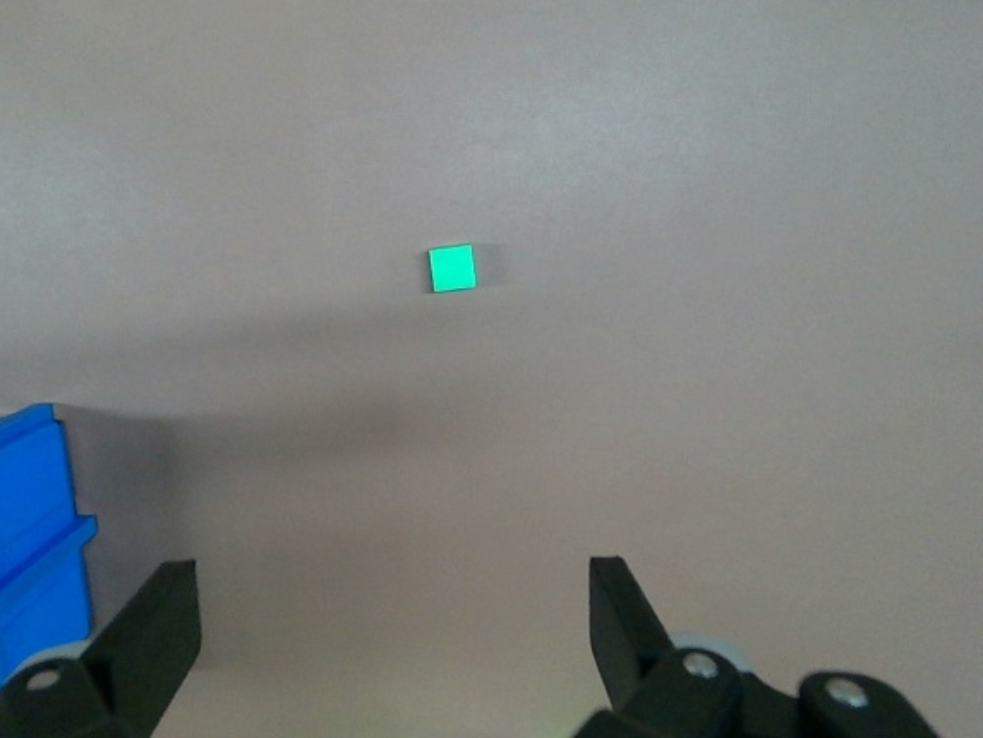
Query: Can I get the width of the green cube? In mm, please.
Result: 37
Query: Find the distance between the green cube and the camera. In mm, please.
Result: 553
